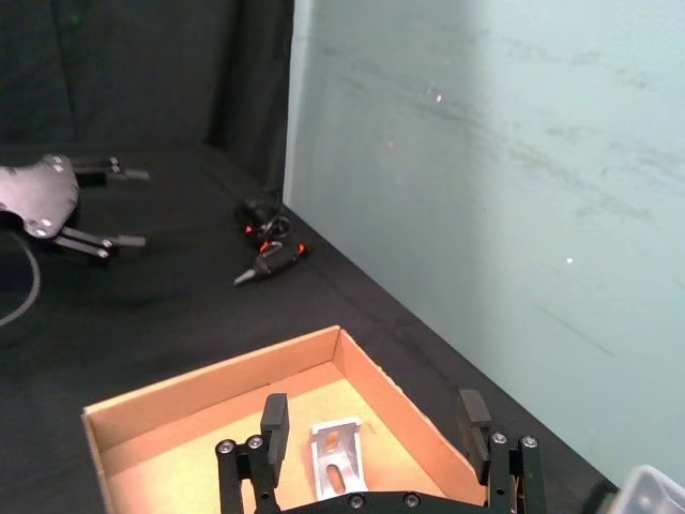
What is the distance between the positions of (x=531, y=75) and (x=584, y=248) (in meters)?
0.259

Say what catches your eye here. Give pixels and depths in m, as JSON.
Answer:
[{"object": "angle iron", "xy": [336, 449], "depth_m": 0.301}]

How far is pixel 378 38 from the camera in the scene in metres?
0.825

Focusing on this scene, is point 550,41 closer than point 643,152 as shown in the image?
No

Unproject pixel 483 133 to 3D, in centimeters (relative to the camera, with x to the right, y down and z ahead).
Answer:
(22.9, -20.1, 67.9)

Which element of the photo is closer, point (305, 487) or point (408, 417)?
point (305, 487)

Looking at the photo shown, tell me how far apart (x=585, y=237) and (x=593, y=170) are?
90 millimetres

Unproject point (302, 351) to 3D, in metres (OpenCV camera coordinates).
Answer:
(-0.034, 0.080, 0.362)

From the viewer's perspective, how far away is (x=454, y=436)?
353 millimetres

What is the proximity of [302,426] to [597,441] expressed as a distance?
0.525m

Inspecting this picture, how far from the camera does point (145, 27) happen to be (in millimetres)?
735

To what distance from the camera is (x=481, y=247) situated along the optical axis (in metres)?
0.720

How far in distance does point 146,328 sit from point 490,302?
0.553 meters

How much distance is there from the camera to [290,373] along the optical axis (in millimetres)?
365

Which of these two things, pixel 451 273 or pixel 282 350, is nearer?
pixel 282 350

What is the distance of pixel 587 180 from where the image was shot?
0.567 meters

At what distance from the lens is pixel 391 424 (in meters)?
0.339

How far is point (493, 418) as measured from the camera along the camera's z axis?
37.7cm
